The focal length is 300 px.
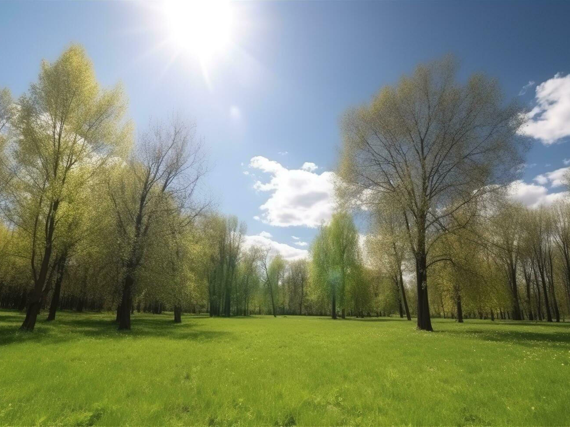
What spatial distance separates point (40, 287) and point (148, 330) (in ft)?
25.6

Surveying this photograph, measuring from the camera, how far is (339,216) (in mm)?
56973

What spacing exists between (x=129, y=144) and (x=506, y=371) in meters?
24.5

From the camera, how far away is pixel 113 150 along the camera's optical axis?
2130 cm

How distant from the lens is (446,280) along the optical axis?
24.9 metres

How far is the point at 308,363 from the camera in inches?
407

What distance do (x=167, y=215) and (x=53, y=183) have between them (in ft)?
27.9

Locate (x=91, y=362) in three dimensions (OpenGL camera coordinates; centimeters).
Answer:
(-633, -488, -968)

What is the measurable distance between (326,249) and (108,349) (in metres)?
49.4

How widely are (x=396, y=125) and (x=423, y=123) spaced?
214 cm

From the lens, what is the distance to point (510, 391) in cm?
715

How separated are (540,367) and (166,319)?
4057 centimetres

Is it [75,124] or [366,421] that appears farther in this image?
[75,124]

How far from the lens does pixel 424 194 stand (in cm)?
2347

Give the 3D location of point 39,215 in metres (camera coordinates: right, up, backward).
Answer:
(-15.52, -0.10, -18.54)

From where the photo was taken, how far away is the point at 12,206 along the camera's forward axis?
70.2 feet

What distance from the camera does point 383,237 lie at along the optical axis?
79.3ft

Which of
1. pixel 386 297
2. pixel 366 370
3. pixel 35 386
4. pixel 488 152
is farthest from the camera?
pixel 386 297

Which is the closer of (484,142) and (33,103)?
(33,103)

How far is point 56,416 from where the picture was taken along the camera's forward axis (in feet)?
18.1

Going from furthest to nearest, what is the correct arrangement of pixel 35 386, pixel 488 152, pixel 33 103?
pixel 488 152 > pixel 33 103 > pixel 35 386

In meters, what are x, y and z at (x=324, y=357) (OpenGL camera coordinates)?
(1.44, -5.38, -11.33)
